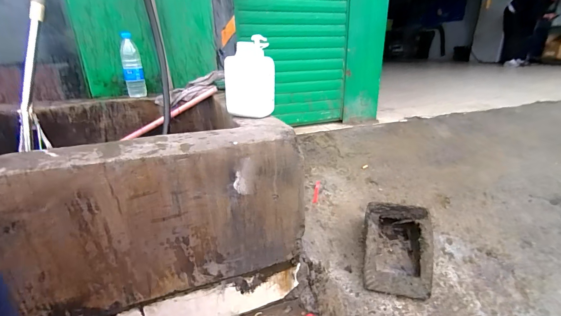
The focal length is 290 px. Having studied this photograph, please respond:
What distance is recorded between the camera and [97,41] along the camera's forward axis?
1054 millimetres

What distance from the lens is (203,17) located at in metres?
1.199

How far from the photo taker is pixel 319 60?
59.34 inches

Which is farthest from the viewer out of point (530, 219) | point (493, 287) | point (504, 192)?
point (504, 192)

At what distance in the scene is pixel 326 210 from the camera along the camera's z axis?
103.1cm

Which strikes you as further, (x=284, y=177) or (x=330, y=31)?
(x=330, y=31)

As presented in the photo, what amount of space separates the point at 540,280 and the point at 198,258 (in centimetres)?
91.0

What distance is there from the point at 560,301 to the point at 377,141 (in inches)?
34.71

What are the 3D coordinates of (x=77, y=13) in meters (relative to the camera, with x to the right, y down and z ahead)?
(-0.698, -0.494, 0.978)

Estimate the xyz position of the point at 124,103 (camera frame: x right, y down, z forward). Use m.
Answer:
(-0.579, -0.202, 1.058)

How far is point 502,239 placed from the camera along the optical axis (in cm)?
89.3

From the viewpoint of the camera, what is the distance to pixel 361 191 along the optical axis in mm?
1119

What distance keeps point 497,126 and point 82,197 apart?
1997 mm

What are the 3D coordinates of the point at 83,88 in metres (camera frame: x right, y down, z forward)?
(-0.890, -0.314, 1.290)

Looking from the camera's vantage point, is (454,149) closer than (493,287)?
No

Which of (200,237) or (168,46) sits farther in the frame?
(168,46)

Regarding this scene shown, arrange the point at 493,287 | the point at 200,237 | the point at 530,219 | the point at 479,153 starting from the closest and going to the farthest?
1. the point at 200,237
2. the point at 493,287
3. the point at 530,219
4. the point at 479,153

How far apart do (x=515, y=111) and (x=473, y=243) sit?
1.528m

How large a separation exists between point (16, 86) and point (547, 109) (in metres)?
2.999

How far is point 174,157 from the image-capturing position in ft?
1.844

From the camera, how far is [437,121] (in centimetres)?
169.3

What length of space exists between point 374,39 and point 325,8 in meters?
0.322

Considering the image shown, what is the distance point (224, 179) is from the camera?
618 mm
